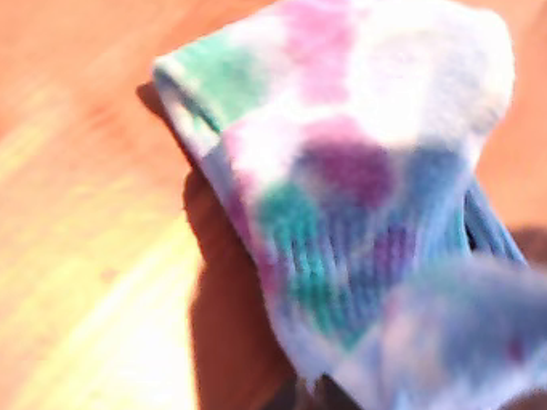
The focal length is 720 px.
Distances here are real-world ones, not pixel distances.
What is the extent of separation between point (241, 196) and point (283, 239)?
0.050 ft

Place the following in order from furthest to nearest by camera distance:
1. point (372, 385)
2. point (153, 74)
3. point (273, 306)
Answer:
point (153, 74) → point (273, 306) → point (372, 385)

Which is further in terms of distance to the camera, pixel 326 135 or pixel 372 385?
pixel 326 135

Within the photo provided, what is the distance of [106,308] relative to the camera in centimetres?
18.4

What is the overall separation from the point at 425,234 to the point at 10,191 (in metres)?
0.11

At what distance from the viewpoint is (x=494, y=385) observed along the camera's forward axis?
0.15m

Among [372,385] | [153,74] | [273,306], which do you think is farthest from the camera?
[153,74]

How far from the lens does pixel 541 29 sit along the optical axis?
0.912ft

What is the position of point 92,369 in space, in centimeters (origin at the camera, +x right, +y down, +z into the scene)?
(-4.4, 4.0, 17.7)

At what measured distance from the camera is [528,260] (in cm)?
23.4

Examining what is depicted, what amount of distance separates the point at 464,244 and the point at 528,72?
8.8 cm

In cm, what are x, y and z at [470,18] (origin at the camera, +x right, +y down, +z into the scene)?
(5.3, -5.0, 19.9)

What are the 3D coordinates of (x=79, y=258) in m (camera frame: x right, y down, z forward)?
(-0.050, 0.014, 0.187)

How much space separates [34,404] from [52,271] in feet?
0.11

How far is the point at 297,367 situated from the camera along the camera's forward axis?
0.18 metres

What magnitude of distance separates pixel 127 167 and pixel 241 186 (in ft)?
0.12

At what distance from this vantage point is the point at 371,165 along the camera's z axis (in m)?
0.18

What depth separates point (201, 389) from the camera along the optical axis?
0.18m

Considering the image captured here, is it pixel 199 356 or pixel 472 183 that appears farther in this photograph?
pixel 472 183

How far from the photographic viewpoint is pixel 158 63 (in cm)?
20.2

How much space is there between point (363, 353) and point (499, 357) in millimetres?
32

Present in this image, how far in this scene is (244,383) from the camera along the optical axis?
0.19 m

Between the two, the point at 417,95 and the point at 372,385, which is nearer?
the point at 372,385
